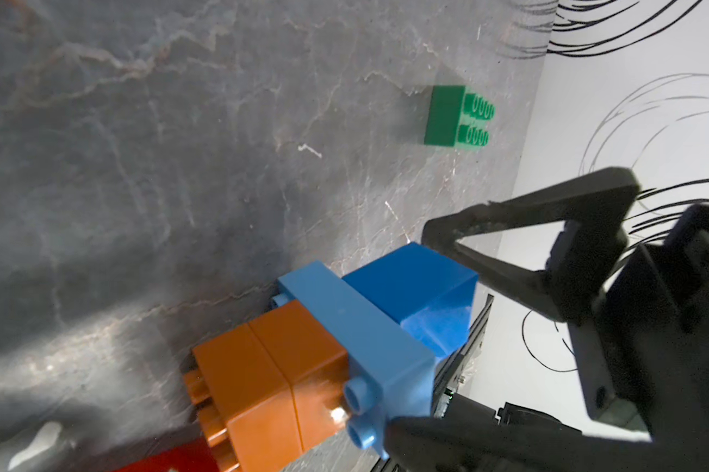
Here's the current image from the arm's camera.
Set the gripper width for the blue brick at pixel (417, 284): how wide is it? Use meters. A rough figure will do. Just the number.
0.04
